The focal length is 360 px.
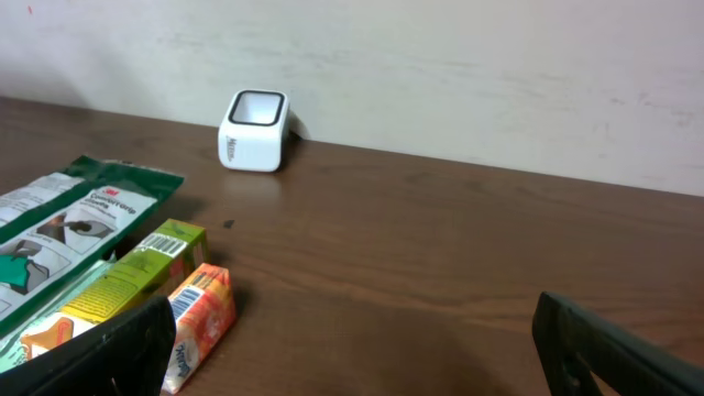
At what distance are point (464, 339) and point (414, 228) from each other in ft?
0.507

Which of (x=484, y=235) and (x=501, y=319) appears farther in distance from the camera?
(x=484, y=235)

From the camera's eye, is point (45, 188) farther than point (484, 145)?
No

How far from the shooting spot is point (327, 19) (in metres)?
0.527

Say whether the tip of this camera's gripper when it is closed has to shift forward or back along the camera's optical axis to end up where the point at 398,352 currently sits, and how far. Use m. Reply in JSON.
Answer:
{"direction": "forward", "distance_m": 0.181}

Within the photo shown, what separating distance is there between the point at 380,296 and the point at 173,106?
536 millimetres

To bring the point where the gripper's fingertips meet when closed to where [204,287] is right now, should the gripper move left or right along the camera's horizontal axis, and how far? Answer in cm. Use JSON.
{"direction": "left", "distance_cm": 10.1}

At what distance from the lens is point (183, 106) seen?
2.098ft

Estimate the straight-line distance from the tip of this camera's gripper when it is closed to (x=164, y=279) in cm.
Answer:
21.4

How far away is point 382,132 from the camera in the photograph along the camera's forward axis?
1.960ft

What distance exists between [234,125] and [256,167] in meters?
0.064

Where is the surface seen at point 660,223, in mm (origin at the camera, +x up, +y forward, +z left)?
(-37, 473, -417)

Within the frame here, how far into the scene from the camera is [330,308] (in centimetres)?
30.8

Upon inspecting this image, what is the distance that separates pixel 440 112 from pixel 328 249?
31.4cm

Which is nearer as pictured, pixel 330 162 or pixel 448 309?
pixel 448 309

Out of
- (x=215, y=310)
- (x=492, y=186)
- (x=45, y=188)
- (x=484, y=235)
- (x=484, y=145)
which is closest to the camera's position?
(x=215, y=310)

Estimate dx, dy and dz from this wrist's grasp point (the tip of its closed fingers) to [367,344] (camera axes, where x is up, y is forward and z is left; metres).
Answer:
(-0.081, 0.184, -0.015)

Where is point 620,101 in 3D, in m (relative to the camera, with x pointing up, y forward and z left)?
(0.137, 0.509, -0.392)

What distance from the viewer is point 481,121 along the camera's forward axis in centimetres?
55.9

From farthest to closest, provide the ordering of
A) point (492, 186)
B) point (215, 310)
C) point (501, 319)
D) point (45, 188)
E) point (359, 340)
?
point (492, 186) > point (45, 188) > point (501, 319) > point (359, 340) > point (215, 310)

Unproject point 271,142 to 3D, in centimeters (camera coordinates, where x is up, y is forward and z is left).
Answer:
(7.3, 48.5, 10.5)

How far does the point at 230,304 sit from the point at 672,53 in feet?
2.037

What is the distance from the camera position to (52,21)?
0.607 m

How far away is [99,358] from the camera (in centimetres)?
6.6

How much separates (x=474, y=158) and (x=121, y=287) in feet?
1.705

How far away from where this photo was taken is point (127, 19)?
0.581m

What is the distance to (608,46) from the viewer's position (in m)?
0.480
